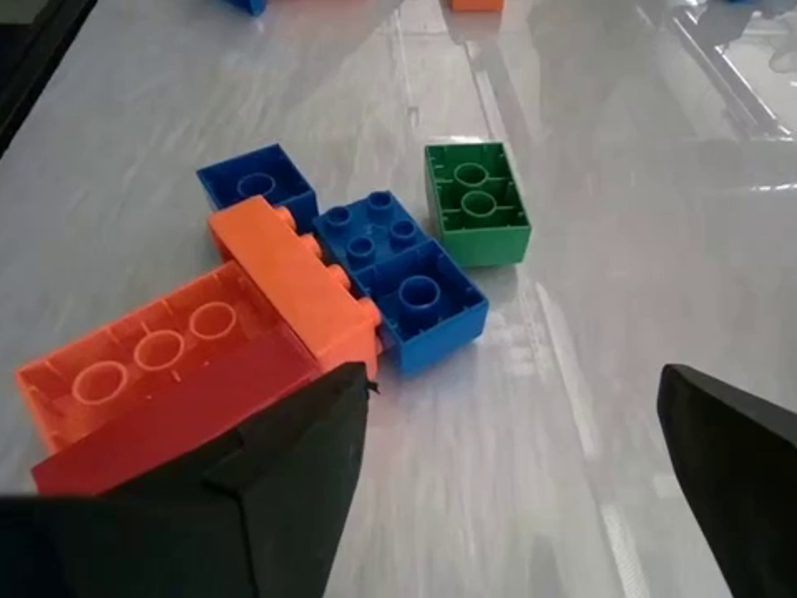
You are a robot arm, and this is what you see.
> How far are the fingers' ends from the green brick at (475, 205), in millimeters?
104 millimeters
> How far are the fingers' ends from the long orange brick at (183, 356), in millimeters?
96 millimeters
